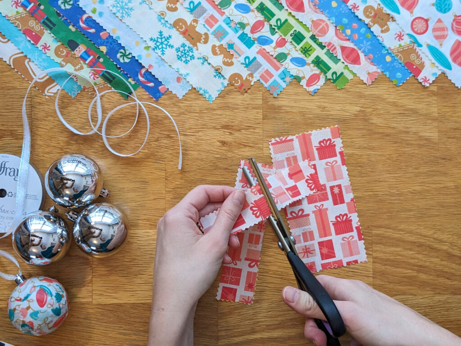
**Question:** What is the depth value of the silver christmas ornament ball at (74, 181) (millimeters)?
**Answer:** It's 519 millimeters away.

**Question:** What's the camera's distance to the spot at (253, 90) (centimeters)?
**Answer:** 57.5 centimeters or so.

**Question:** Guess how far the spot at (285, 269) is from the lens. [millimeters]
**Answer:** I'd estimate 572 millimeters.

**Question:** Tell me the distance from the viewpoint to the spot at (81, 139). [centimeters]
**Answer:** 57.0 centimeters, roughly.

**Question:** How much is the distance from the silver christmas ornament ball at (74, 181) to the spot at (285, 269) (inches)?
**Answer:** Somewhere around 9.8 inches.

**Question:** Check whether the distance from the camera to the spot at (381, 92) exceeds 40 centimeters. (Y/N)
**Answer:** Y.

